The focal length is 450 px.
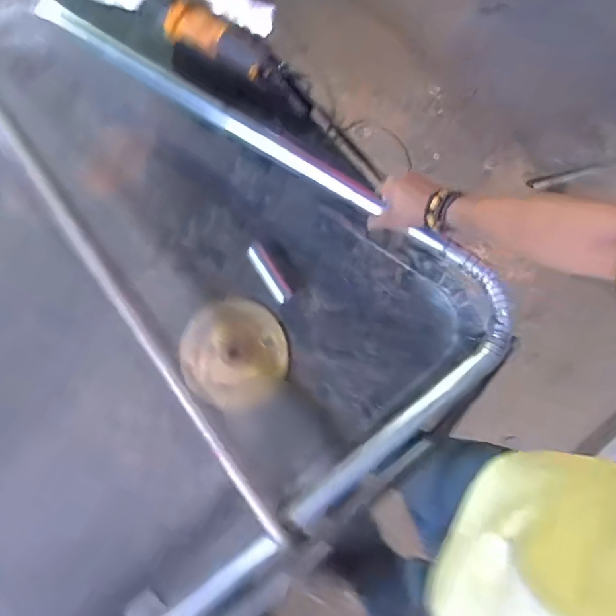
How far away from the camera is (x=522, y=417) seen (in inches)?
55.35

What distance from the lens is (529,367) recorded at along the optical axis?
1.390 meters

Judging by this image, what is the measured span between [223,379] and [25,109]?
2.098 ft

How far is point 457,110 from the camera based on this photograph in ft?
5.138

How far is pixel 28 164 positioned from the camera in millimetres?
671

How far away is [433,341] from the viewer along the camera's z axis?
81.0 cm

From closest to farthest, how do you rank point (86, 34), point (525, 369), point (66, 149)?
point (86, 34) → point (66, 149) → point (525, 369)

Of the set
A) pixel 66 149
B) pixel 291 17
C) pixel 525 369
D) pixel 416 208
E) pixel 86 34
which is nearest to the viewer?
pixel 416 208

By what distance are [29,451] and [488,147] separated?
158.3 centimetres

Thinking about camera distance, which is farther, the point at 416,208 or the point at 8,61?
the point at 8,61

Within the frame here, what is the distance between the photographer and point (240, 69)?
0.819 meters

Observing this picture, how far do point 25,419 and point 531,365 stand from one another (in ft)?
4.243

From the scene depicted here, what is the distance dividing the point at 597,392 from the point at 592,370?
62 millimetres

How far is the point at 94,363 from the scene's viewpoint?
2.377 ft

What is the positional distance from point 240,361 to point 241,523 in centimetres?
24.1

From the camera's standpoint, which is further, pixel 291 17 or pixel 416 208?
pixel 291 17

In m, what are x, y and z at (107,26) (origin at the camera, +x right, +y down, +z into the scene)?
(-0.411, -0.579, 0.848)

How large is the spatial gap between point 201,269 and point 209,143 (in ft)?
0.786

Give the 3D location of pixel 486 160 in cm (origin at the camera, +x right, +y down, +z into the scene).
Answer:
(60.9, -51.3, 157.2)

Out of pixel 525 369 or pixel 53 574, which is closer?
pixel 53 574

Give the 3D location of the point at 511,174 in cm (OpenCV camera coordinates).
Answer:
(68.8, -46.0, 156.9)

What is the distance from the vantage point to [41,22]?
761 mm

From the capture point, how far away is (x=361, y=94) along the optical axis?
5.084ft
